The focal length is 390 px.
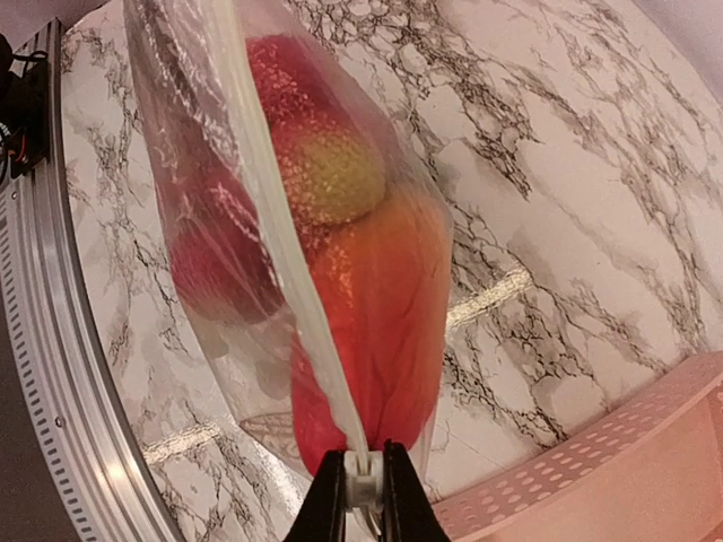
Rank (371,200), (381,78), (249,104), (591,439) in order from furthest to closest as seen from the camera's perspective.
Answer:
1. (381,78)
2. (591,439)
3. (371,200)
4. (249,104)

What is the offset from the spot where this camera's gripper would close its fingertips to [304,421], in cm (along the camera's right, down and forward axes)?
(-1.3, -1.2, 0.1)

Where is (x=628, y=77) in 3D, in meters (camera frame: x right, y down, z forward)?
(0.286, -0.197, 0.299)

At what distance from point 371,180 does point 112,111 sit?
0.39 metres

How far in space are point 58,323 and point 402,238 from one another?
0.37 meters

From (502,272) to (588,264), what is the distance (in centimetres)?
7.5

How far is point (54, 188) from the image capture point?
0.34 m

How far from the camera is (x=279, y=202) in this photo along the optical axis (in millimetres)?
75

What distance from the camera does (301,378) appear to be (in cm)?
9.3

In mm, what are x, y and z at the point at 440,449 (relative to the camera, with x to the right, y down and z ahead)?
(63, 131, 256)

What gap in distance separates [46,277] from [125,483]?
22.1cm

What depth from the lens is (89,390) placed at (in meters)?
0.29

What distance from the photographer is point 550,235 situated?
278 millimetres

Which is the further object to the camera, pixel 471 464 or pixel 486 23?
pixel 486 23

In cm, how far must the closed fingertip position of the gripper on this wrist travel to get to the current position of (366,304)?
4.3

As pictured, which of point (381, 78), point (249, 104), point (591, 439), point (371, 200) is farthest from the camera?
point (381, 78)

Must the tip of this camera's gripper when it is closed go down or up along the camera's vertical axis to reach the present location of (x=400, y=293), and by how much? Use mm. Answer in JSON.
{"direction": "up", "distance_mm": 45}

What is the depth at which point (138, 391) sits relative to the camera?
0.29 meters

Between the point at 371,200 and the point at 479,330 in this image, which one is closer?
the point at 371,200

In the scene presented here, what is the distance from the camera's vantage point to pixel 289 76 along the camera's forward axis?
0.348 ft

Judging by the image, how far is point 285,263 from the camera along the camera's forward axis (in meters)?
0.08

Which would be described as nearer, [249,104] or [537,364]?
[249,104]

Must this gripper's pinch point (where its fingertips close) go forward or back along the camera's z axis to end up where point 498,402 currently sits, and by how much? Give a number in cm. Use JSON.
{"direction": "forward", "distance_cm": 16.5}

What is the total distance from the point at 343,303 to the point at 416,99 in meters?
0.27

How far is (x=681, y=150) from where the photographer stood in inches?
10.97

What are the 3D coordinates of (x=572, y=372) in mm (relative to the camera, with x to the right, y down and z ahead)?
(166, 78, 256)

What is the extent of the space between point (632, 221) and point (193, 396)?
0.39 meters
